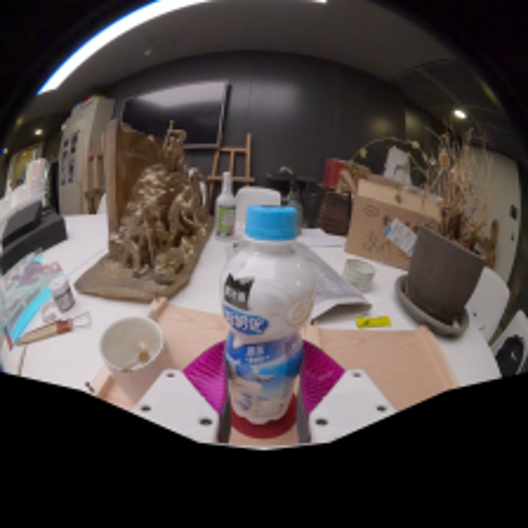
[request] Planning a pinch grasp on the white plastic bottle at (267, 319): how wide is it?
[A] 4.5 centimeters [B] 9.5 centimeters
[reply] [A]
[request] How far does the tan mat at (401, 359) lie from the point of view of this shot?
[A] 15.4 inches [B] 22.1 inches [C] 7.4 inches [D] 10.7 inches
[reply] [D]
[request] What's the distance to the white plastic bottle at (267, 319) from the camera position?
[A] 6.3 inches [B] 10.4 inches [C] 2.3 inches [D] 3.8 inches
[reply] [D]
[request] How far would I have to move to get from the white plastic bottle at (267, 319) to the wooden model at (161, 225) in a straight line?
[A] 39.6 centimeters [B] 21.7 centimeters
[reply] [A]
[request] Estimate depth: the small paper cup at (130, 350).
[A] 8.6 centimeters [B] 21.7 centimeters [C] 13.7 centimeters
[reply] [B]
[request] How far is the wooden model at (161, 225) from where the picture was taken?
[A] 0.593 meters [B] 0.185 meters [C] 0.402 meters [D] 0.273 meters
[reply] [C]
